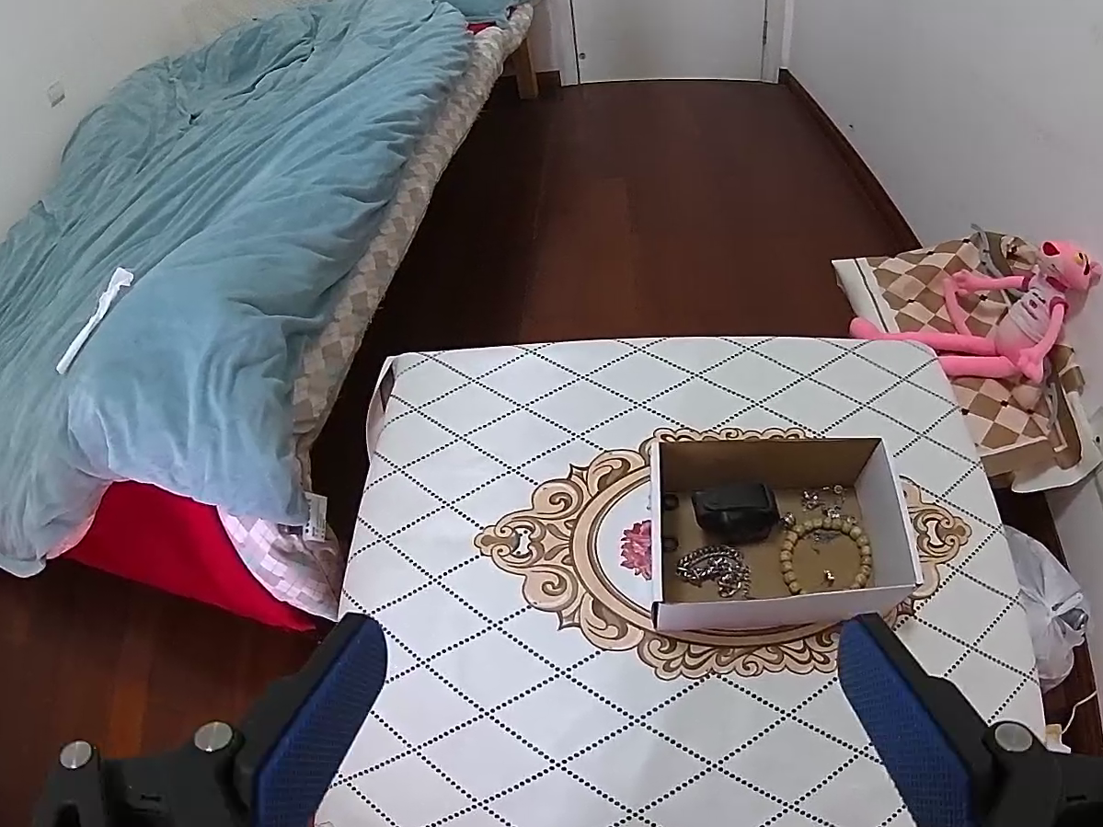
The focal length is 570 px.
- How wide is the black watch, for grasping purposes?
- 6.2 centimeters
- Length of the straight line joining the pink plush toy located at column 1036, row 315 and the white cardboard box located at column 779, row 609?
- 74.8 centimeters
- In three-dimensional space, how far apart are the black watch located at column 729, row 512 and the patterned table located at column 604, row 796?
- 22.0 centimeters
